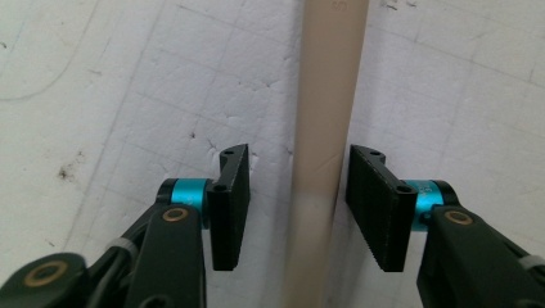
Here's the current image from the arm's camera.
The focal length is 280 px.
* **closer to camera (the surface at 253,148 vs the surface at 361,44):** The surface at 361,44.
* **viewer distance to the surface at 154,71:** 4.4 inches.
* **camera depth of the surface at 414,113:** 4.3 inches.
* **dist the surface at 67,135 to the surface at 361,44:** 4.5 inches.
